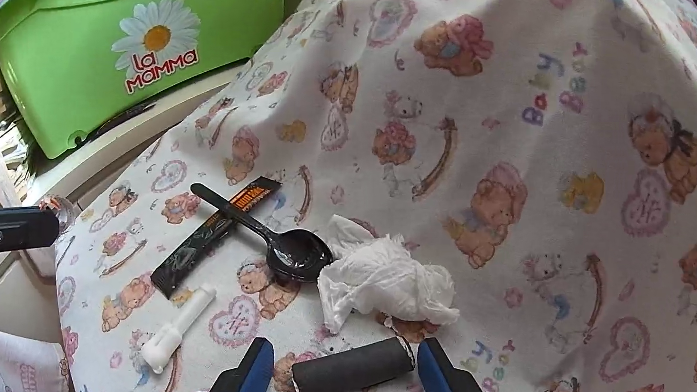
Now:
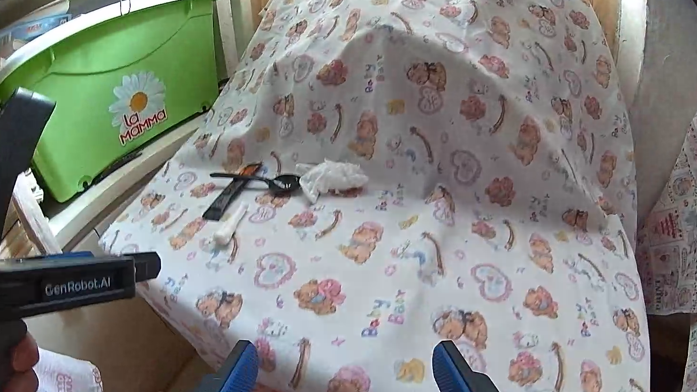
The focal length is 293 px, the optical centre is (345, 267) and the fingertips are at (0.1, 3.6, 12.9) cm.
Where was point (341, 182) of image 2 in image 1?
[403, 309]
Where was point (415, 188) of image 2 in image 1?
[533, 364]
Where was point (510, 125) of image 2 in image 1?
out of view
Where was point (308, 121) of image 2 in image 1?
[378, 133]
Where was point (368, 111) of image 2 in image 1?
[514, 169]
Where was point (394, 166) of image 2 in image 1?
[519, 306]
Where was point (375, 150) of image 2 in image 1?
[495, 257]
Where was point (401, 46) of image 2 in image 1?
[636, 51]
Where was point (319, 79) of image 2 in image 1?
[420, 49]
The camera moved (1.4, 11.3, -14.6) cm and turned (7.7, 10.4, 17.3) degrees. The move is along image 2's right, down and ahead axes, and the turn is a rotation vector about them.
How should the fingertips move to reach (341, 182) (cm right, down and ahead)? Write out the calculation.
Match in image 1: (403, 309)
Lens distortion: small
Corrected for the turn = (403, 309) rotated by (-7.7, -10.4, -17.3) degrees = (366, 337)
Shift in y = 337 - 182 = 155 px
Pixels from centre = 337 - 267 = 70 px
Depth = (focal length · move down - pixels from centre · move ahead) / shift = (293 · 11.3 - 70 · (-14.6)) / 155 = (3310.9 - (-1022)) / 155 = 4332.9 / 155 = 28.0 cm
Right of the camera ≈ -0.4 cm
Down from the camera ≈ -8.3 cm
Offset = (right, down, depth) - fingertips = (-0.4, -8.3, 28.0) - (0.1, 3.6, 12.9) = (-0.5, -11.9, 15.1) cm
Is that point where the fingertips would close? no
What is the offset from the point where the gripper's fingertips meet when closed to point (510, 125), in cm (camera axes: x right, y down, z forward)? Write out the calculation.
Match in image 1: out of view, so can't triangulate
Depth by eye ≈ 21.4 cm
Right of the camera ≈ 15.1 cm
Down from the camera ≈ -13.0 cm
Offset = (right, down, depth) - fingertips = (15.1, -13.0, 21.4) - (0.1, 3.6, 12.9) = (15.0, -16.6, 8.5) cm
Is that point where the fingertips would close? no
